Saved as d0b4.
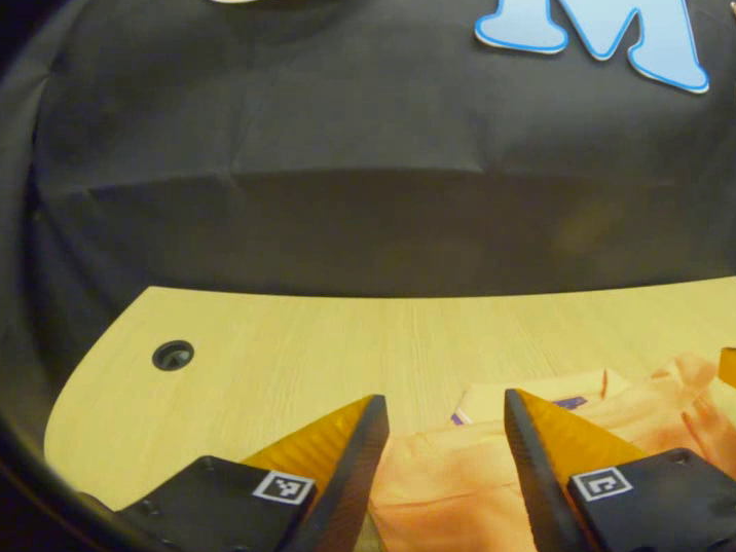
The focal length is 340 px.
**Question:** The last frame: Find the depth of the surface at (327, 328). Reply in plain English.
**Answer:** Measured from the camera, the surface at (327, 328) is 38.1 cm away.

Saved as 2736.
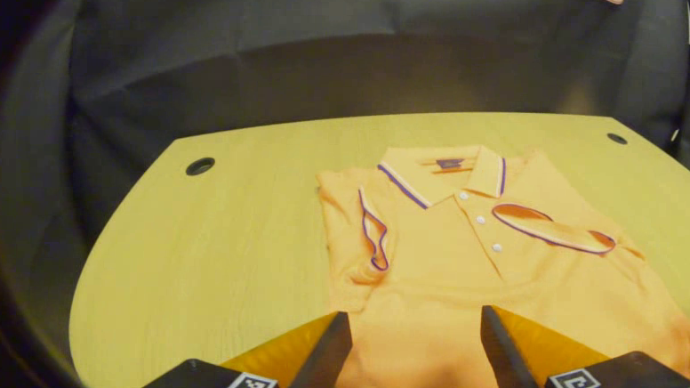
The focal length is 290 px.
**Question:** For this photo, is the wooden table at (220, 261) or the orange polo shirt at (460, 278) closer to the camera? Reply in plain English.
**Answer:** The wooden table at (220, 261) and the orange polo shirt at (460, 278) differ in depth, and the closer of them is the orange polo shirt.

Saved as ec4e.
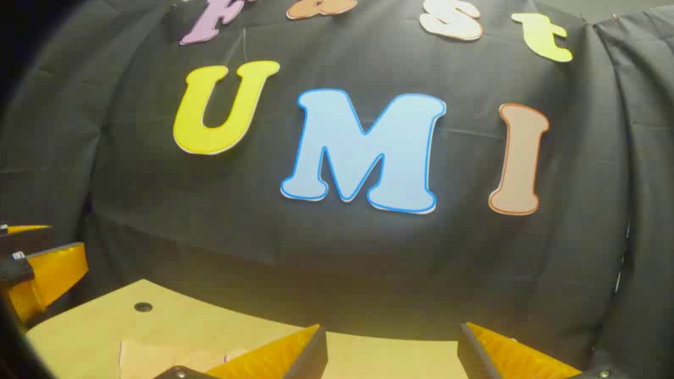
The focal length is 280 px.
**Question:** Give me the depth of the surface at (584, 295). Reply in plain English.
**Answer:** The distance from the camera to the surface at (584, 295) is 45.5 cm.

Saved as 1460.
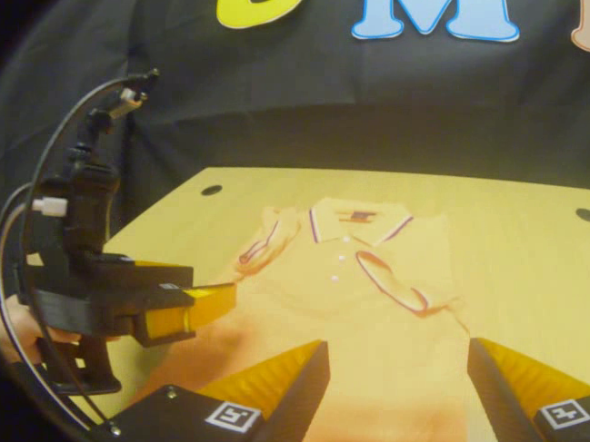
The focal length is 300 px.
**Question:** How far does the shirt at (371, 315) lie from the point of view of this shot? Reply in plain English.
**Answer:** The distance between the lens and the shirt at (371, 315) is 30.0 cm.

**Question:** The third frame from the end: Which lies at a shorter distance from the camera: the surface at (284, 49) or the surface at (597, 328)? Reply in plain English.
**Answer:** Between the surface at (284, 49) and the surface at (597, 328), the lens is nearest to the surface at (597, 328).

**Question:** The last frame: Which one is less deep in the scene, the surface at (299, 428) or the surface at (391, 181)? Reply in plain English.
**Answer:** Between the surface at (299, 428) and the surface at (391, 181), the one closer to the camera is the surface at (299, 428).

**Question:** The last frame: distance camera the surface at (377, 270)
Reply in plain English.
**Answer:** Seen from the camera, the surface at (377, 270) lies at a depth of 35.4 cm.

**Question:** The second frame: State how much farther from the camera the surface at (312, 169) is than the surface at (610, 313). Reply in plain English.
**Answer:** Behind the surface at (610, 313), at a greater camera distance, sits the surface at (312, 169), by 26.9 cm.

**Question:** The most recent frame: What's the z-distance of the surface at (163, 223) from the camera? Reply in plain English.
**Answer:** The estimated depth of the surface at (163, 223) from the camera is 58.3 cm.

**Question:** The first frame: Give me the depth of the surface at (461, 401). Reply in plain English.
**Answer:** The surface at (461, 401) lies at roughly 26.2 cm from the camera.

